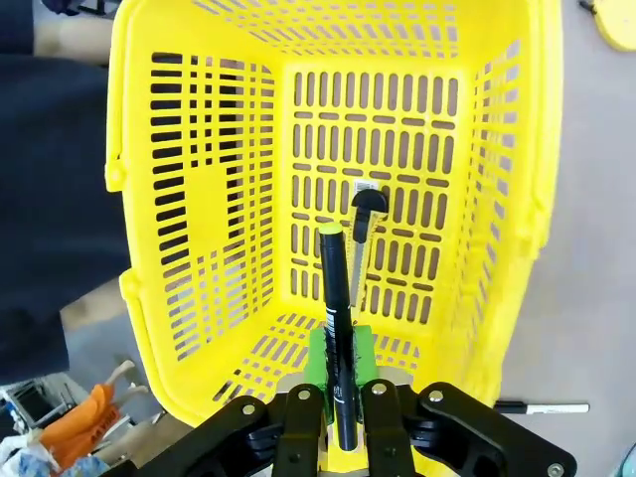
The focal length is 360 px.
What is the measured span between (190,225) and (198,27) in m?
0.161

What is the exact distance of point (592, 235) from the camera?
28.3cm

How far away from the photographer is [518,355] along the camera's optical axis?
1.152 ft

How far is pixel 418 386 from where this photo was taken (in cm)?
31.4

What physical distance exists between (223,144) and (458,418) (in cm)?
28.5

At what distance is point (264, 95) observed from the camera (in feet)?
1.089

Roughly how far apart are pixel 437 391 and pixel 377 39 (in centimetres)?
25.9

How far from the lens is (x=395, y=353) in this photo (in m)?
0.357

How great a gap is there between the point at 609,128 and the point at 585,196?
0.236ft

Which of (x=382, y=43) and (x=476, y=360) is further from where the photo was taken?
(x=382, y=43)

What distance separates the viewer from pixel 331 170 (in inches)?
14.21

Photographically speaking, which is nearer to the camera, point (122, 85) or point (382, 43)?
point (122, 85)

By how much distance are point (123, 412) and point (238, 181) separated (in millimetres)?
3269

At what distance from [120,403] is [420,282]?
2782 mm

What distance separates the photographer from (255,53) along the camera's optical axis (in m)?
0.294

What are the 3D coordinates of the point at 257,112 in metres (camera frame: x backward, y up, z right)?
(-0.326, 0.137, -0.063)

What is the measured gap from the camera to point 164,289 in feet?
0.899

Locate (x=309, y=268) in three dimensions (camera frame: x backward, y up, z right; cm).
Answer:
(-40.5, -1.7, -1.5)

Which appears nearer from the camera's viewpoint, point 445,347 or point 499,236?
point 499,236

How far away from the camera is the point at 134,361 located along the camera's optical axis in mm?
2348

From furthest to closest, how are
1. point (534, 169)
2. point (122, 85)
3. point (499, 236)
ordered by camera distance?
point (122, 85) > point (499, 236) > point (534, 169)

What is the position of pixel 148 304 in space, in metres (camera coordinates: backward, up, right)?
(-0.262, -0.041, -0.139)

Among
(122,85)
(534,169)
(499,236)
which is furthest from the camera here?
(122,85)
